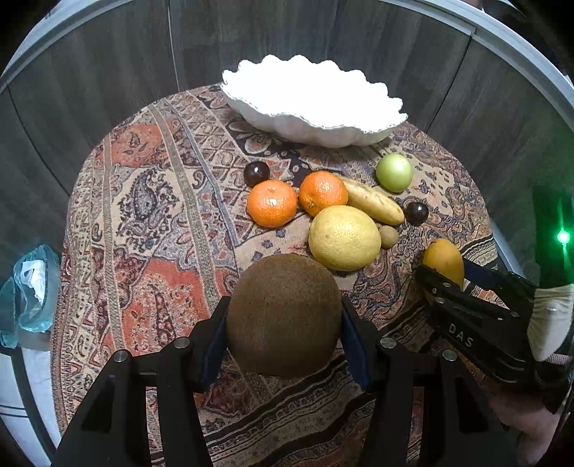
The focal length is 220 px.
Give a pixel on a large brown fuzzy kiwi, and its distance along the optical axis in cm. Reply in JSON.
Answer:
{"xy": [283, 316], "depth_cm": 8.3}

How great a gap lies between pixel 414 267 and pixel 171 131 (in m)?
0.372

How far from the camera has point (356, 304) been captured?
179 mm

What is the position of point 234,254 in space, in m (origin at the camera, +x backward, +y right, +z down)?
(-0.190, -0.043, 0.010)

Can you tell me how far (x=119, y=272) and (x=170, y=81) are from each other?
1.493 feet

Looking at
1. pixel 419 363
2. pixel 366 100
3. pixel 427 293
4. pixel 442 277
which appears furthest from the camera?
pixel 366 100

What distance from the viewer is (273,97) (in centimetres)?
32.7

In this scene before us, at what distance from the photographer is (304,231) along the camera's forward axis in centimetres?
21.0

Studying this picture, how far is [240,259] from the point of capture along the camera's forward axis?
7.43 inches

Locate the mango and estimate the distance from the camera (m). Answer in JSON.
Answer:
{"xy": [441, 257], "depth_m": 0.164}

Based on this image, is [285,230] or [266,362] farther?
[285,230]

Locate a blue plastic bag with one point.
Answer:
[29, 291]

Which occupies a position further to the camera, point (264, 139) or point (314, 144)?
point (264, 139)

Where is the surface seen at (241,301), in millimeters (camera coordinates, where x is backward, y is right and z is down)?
(-89, -18, 24)

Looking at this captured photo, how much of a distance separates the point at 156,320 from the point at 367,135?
0.289 metres

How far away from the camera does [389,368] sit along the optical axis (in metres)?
0.060

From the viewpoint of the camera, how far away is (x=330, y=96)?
343mm

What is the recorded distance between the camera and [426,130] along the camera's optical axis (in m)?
0.384

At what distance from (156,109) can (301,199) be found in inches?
13.92

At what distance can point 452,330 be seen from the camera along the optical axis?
95 millimetres

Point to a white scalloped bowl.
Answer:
(312, 119)
